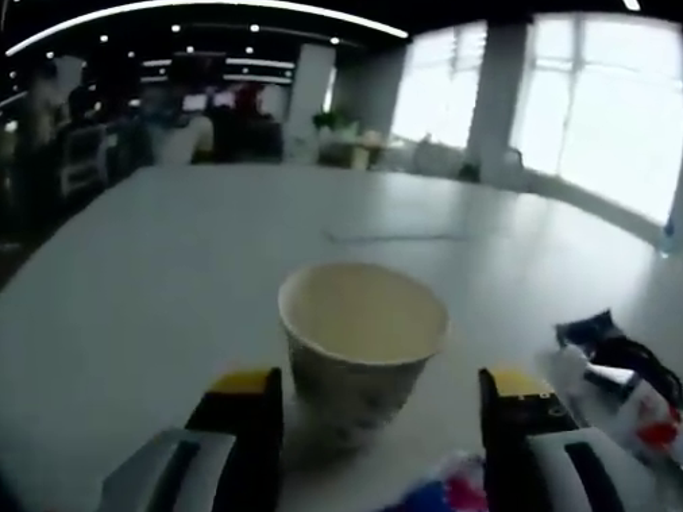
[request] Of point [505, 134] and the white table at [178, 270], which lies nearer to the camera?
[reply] white table at [178, 270]
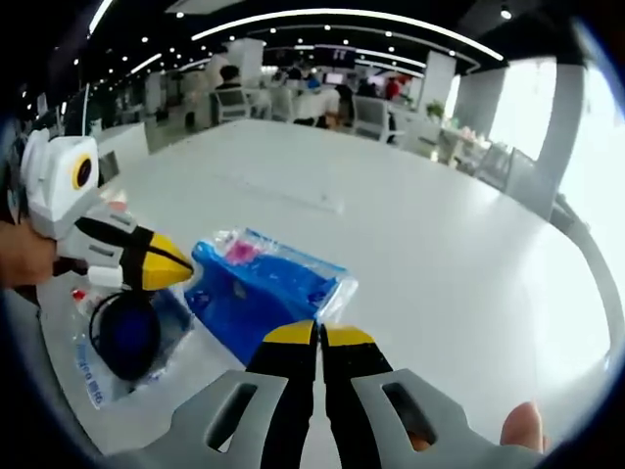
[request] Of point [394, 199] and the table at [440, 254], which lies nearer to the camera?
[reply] table at [440, 254]
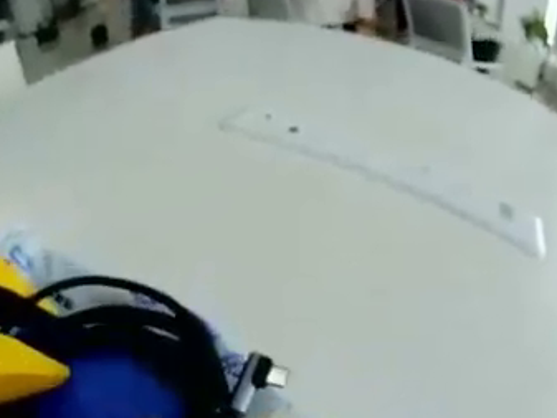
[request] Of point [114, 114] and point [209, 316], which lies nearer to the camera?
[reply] point [209, 316]
